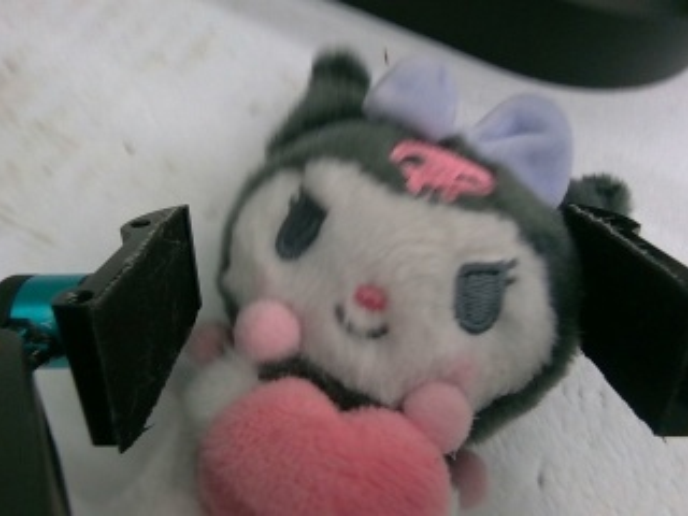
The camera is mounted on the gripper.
Question: How far away from the viewer does the small plush toy at pixel (385, 291) sit?
A: 6.5 cm
B: 13.8 cm
Answer: A: 6.5 cm

Question: Let me know the depth of point (338, 41).
A: 7.3 cm
B: 3.4 cm
C: 15.7 cm
Answer: C: 15.7 cm

Question: depth from camera for point (486, 289)
A: 6.6 cm
B: 13.6 cm
Answer: A: 6.6 cm

Question: camera distance: point (295, 56) less than point (375, 379)?
A: Yes
B: No
Answer: B: No

Question: How much distance separates the camera from point (168, 91)?
A: 28.0 cm
B: 19.8 cm
C: 39.7 cm
D: 14.0 cm
Answer: D: 14.0 cm

Question: I'm checking: point (125, 147) further than 5 cm from the camera?
A: Yes
B: No
Answer: A: Yes

Question: Depth of point (465, 308) from the viewer?
A: 6.6 cm
B: 13.4 cm
C: 9.4 cm
D: 4.6 cm
Answer: A: 6.6 cm

